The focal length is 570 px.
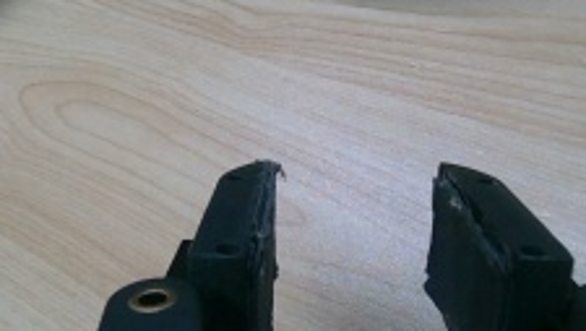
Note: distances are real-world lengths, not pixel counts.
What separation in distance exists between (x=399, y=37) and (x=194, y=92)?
2.71 inches

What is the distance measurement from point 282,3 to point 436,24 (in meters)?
0.056

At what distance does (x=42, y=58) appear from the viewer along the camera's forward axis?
8.60 inches

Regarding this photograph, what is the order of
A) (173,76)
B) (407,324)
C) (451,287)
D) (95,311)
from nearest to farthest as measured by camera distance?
(451,287) < (407,324) < (95,311) < (173,76)

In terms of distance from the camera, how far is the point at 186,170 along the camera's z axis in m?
0.170

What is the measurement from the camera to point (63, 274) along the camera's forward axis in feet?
0.519

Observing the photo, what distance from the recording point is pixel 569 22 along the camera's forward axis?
169 millimetres

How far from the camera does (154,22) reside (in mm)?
215

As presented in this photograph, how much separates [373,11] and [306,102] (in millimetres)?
43

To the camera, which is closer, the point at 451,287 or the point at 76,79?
the point at 451,287

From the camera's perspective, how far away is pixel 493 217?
80 millimetres

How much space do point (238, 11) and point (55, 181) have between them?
0.086 meters

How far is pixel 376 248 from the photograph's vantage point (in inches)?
5.56

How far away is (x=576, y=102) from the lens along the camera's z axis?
0.498 feet

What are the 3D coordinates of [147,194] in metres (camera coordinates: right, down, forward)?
(-0.043, 0.009, 0.168)

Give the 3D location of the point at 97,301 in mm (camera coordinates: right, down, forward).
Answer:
(-52, 36, 151)

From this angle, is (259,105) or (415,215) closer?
(415,215)

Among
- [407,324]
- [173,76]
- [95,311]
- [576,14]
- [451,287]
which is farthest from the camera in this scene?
[173,76]

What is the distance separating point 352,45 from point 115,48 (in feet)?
0.292

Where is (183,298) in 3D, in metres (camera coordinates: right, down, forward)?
(-0.014, 0.017, 0.071)

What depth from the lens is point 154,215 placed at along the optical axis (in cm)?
16.3

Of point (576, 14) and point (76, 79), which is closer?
point (576, 14)

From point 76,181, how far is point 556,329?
14.8 cm
